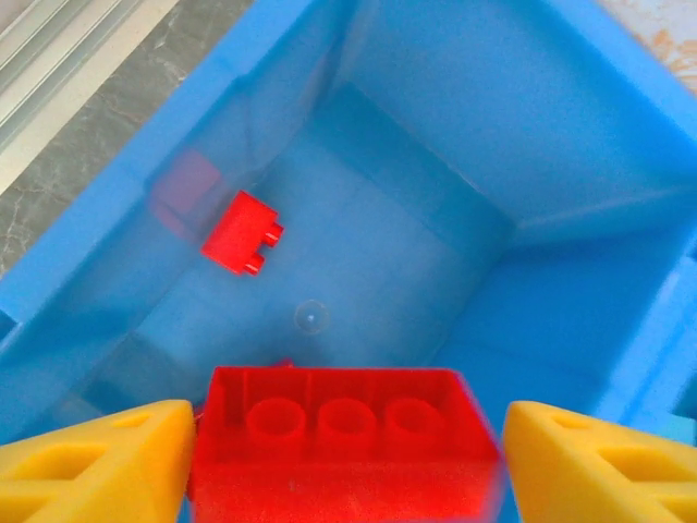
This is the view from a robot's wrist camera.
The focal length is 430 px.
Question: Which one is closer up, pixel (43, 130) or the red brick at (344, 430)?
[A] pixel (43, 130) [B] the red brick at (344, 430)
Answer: [B] the red brick at (344, 430)

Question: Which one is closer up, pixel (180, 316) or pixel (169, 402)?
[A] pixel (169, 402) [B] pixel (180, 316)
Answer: [A] pixel (169, 402)

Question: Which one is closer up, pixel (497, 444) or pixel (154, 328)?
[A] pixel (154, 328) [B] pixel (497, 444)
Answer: [B] pixel (497, 444)

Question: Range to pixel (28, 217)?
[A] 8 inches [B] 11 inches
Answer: [A] 8 inches

